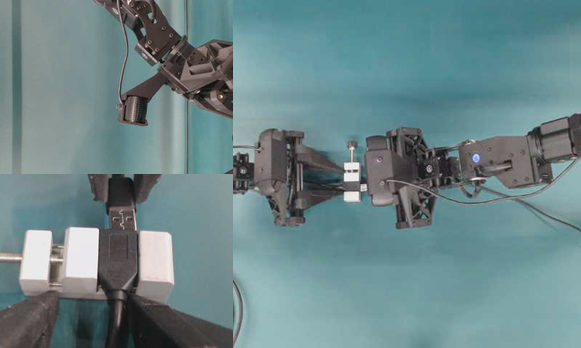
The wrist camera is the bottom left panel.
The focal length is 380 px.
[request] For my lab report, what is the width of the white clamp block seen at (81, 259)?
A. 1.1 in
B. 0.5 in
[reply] B.
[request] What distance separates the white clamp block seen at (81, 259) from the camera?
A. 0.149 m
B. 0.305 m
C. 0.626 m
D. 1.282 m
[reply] A.
